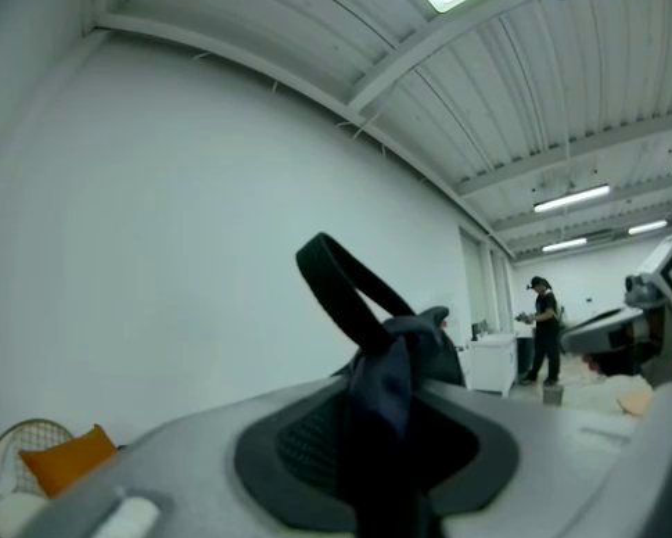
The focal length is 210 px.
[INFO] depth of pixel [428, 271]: 91.9 in.
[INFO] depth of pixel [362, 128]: 69.8 in.
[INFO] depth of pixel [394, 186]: 86.9 in.
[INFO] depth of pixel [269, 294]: 49.4 in.
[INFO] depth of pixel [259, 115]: 54.2 in.
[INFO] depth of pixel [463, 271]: 117.3 in.
